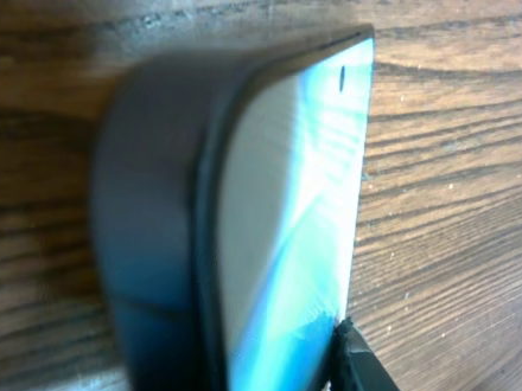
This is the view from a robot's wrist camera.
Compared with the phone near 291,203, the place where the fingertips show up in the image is lower.
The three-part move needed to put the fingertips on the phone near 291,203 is 1 centimeter to the right, 4 centimeters up and 0 centimeters back.
